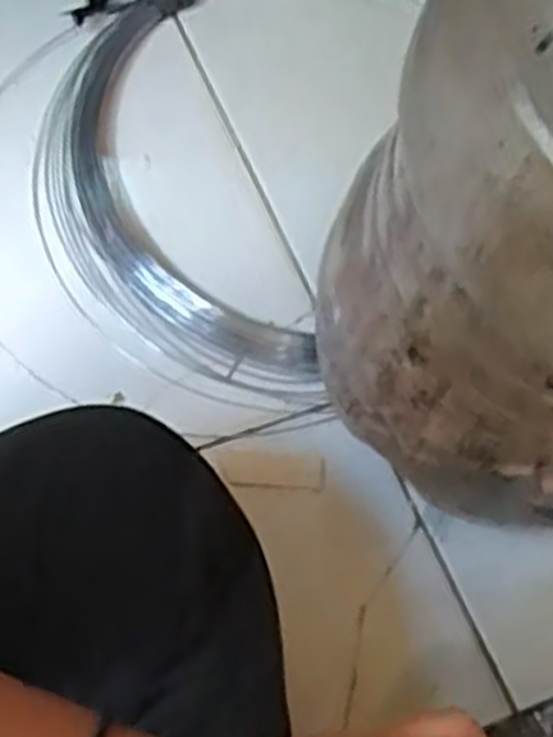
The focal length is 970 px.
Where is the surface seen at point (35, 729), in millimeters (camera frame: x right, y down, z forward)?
(-79, 119, 301)

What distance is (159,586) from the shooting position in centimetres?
39.7

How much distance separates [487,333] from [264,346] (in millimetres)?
225

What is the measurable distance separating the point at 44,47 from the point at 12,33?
24 millimetres

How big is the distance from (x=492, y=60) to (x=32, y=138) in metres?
0.395

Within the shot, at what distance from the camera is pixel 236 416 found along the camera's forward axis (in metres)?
0.597

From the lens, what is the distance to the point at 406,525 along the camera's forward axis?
1.907 feet

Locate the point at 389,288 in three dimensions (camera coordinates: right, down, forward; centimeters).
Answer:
(5.1, -3.6, 47.3)

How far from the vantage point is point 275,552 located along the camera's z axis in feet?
1.886

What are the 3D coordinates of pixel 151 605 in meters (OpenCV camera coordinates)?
(-0.052, 0.099, 0.395)

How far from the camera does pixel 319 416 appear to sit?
60.4 cm

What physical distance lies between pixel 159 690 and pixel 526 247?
0.224 m

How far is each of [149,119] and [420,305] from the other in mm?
325

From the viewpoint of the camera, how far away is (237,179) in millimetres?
688

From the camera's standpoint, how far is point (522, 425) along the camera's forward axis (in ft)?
1.472

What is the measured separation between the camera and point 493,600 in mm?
583

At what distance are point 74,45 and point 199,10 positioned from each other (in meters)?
0.096

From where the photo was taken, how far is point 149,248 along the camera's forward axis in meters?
0.636
